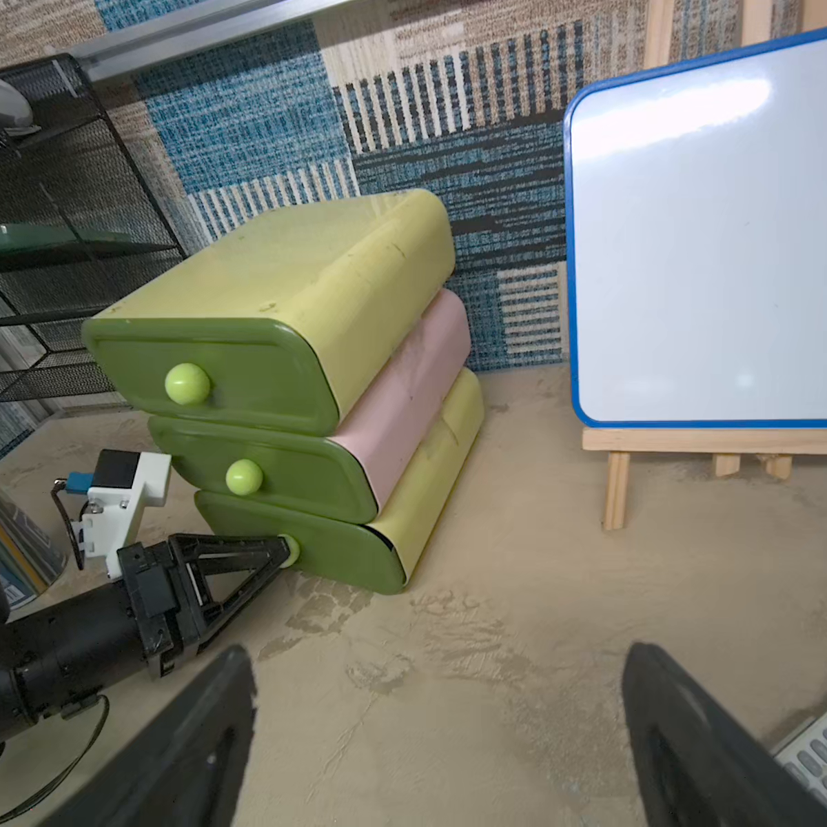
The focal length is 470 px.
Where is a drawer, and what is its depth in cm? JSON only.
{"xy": [257, 337], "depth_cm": 24.8}
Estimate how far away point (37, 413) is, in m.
0.783
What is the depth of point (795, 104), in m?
0.265
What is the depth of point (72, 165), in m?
0.558
